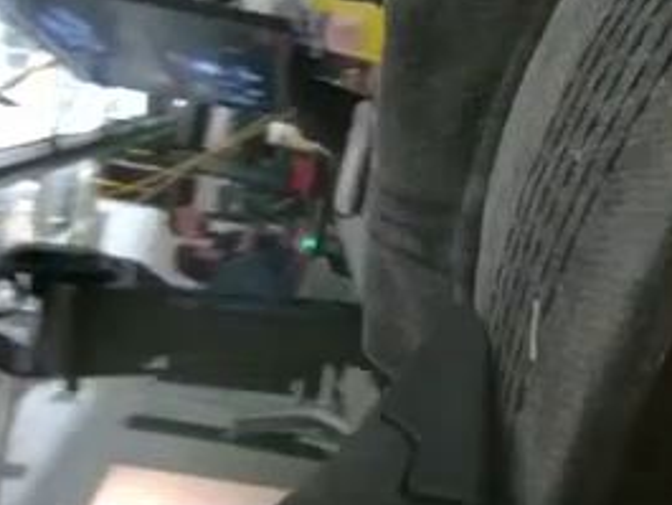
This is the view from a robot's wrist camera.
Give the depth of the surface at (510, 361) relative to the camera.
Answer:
~8.7 centimeters
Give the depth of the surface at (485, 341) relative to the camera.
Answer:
~9.3 centimeters
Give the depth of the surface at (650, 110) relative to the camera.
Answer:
~7.8 centimeters
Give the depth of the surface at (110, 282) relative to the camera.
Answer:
~57.6 centimeters
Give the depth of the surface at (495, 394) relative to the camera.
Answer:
~8.4 centimeters
